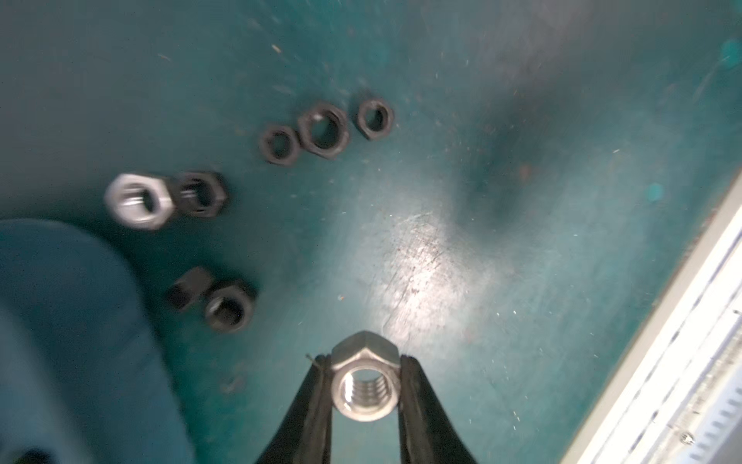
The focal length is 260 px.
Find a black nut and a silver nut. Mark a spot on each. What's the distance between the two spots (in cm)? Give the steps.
Black nut: pixel (328, 147), depth ≈ 12.5 cm
Silver nut: pixel (364, 356), depth ≈ 8.4 cm
Offset in the image plane ≈ 7.7 cm
Depth offset = 12.5 - 8.4 = 4.1 cm
Distance = √(offset in the image plane² + depth offset²) = √(7.7² + 4.1²) = 8.7 cm
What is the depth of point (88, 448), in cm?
8.4
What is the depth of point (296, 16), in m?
0.120
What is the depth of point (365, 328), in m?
0.159
